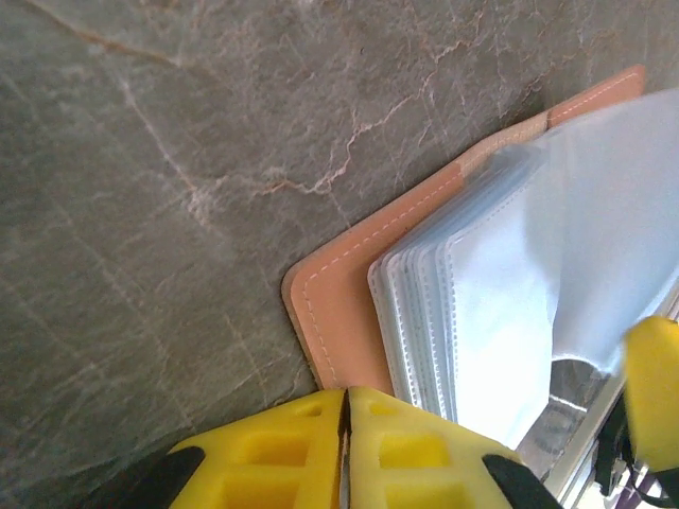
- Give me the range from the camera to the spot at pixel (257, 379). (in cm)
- Around 8.0 cm.
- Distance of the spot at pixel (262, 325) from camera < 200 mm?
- Yes.
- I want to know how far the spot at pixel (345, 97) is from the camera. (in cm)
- Around 8.2 cm.
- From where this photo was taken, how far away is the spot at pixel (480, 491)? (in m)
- Around 0.055 m.
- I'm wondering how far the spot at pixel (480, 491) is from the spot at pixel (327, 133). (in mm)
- Around 64 mm.
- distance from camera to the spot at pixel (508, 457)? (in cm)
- Around 6.2 cm.
